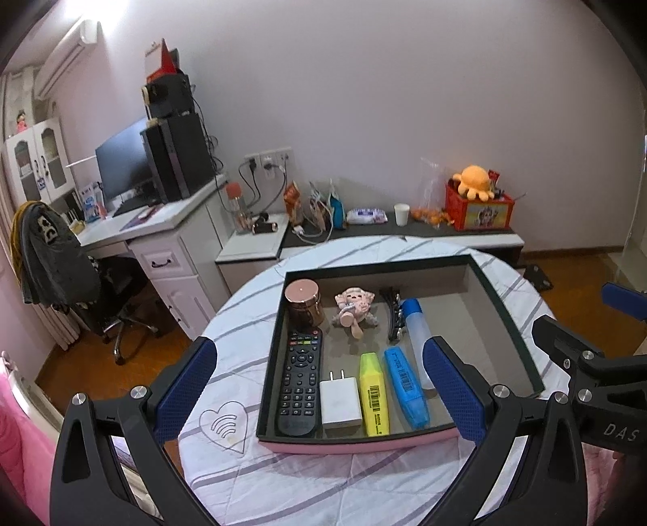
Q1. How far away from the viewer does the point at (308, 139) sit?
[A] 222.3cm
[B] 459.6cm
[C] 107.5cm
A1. [C] 107.5cm

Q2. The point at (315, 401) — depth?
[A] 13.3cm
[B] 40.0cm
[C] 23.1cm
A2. [C] 23.1cm

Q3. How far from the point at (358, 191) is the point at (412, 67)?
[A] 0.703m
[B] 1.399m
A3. [A] 0.703m

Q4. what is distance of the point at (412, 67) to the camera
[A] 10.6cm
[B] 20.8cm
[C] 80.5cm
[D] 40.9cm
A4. [C] 80.5cm

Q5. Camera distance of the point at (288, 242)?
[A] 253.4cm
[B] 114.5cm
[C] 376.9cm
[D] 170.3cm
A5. [B] 114.5cm

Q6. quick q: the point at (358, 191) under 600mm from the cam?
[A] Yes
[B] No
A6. [B] No

